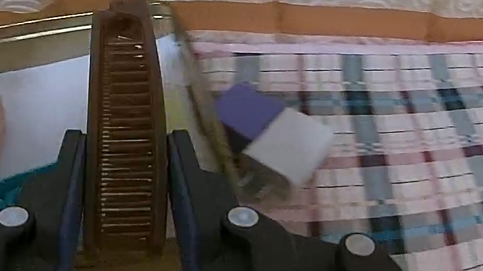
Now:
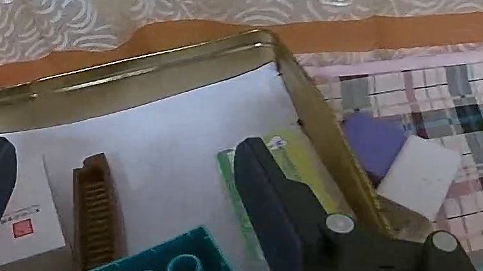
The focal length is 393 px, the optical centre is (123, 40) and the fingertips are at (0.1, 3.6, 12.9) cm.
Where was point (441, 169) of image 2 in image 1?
[315, 142]
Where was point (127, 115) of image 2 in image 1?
[37, 71]
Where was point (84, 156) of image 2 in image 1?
out of view
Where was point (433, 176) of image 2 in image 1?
[306, 147]
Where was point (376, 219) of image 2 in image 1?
[234, 174]
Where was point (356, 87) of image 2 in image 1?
[249, 63]
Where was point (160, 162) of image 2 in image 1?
[62, 116]
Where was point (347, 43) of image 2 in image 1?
[248, 23]
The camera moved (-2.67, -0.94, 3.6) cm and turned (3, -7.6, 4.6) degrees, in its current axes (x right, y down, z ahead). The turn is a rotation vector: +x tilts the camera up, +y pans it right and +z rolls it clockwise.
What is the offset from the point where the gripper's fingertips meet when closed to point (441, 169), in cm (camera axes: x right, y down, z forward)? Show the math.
In image 1: (315, 142)
Lens distortion: too large to triangulate
Depth by eye ~ 14.2 cm
Right of the camera ~ 16.1 cm
Down from the camera ~ 6.6 cm
From the fingertips = (right, down, depth) - fingertips = (16.1, 6.6, 14.2) - (0.1, 3.6, 12.9) = (16.0, 3.0, 1.3) cm
Would closing now pinch that exact spot? no
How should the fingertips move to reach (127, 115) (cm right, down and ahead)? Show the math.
In image 1: (37, 71)
Lens distortion: small
Corrected for the turn = (37, 71) rotated by (-3, 7.6, -4.6) degrees = (94, 96)
Parallax in x = 94 - 127 = -33 px
Pixels from centre = 94 - 123 = -29 px
Depth = (focal length * move right - pixels from centre * move ahead) / parallax = (393 * (-2.67) - (-29) * 3.6) / (-33) = (-1049.31 - (-104.4)) / (-33) = -944.91 / (-33) = 28.6 cm
Right of the camera = (x - centre x) * depth / focal length = (127 - 123) * 28.6 / 393 = 0.3 cm
Down from the camera = (y - centre y) * depth / focal length = (115 - 40) * 28.6 / 393 = 5.5 cm
From the fingertips = (right, down, depth) - fingertips = (0.3, 5.5, 28.6) - (0.1, 3.6, 12.9) = (0.2, 1.9, 15.7) cm
Would closing now pinch that exact spot? no
